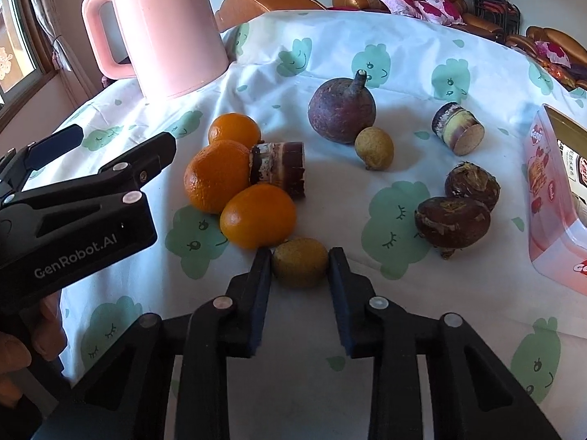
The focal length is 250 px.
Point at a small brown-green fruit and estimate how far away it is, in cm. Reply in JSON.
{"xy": [300, 263], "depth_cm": 10.8}
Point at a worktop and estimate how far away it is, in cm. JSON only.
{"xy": [356, 399], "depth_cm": 7.9}
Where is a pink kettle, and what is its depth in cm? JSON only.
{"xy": [168, 23], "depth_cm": 22.8}
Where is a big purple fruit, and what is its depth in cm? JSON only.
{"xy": [341, 108], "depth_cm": 15.8}
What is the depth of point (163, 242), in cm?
14.2
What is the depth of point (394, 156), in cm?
17.2
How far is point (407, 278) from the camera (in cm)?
11.4
